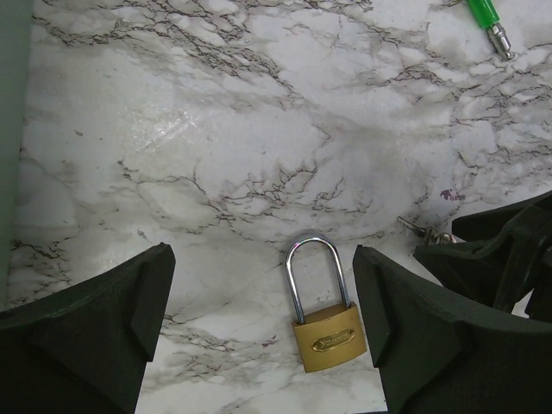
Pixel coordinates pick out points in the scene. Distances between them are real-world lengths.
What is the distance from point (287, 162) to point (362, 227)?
0.278 feet

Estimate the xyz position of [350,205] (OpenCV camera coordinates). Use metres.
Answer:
(0.059, -0.005, 0.281)

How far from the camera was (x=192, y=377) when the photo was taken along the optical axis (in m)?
0.278

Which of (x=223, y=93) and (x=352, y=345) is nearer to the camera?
(x=223, y=93)

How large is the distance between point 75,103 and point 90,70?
0.025 metres

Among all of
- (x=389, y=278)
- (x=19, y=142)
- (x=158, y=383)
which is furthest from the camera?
(x=158, y=383)

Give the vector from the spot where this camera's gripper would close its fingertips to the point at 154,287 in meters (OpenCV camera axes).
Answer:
(-0.040, 0.010, -0.023)

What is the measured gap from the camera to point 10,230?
0.774 feet

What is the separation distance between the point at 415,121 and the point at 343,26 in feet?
0.313

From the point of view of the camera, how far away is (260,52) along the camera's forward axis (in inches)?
9.85

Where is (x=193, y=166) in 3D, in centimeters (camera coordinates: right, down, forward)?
(-6.4, -3.3, 25.3)

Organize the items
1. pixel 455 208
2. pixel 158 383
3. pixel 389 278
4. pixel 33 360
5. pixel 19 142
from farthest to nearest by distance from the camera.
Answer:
pixel 455 208 → pixel 158 383 → pixel 19 142 → pixel 389 278 → pixel 33 360

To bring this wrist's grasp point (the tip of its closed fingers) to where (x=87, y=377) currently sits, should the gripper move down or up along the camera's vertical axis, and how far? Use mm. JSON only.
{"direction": "down", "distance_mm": 22}

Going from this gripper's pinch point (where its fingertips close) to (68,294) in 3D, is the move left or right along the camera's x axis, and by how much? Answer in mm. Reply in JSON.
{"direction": "left", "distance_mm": 50}

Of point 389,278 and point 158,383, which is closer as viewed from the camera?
point 389,278

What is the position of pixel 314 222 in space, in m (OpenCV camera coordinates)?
(0.029, 0.009, 0.277)

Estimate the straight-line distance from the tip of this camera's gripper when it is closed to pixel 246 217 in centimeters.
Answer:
12.0

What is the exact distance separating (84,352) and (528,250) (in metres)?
0.184

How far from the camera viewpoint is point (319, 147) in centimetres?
26.9

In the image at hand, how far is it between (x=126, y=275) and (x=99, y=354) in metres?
0.024

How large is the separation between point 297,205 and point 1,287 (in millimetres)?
222

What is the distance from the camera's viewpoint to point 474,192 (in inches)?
11.86

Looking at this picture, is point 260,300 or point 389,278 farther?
point 260,300

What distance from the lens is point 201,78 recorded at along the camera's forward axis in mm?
245

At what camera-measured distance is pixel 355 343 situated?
0.934ft

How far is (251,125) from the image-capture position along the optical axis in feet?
0.842

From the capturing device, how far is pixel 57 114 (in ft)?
0.759
